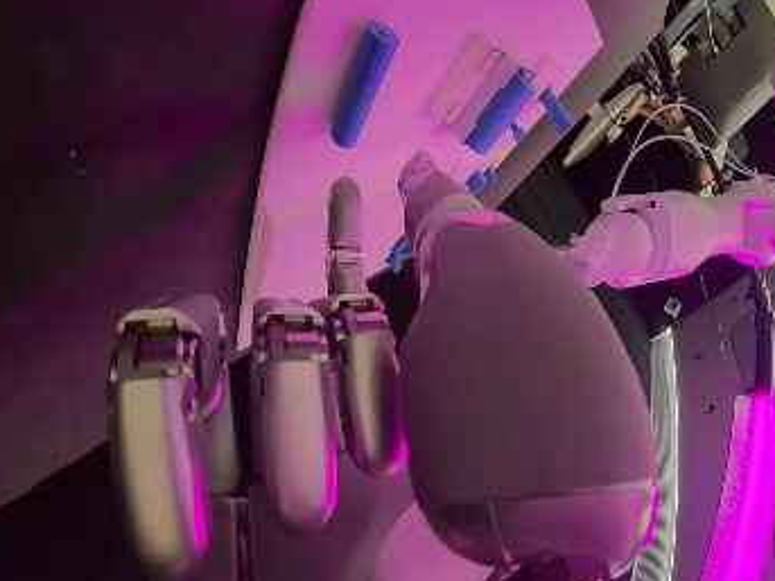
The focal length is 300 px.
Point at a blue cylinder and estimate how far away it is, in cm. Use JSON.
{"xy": [378, 41], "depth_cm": 10.4}
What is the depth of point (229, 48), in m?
0.085
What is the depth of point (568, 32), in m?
0.224
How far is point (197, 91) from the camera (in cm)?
8.8
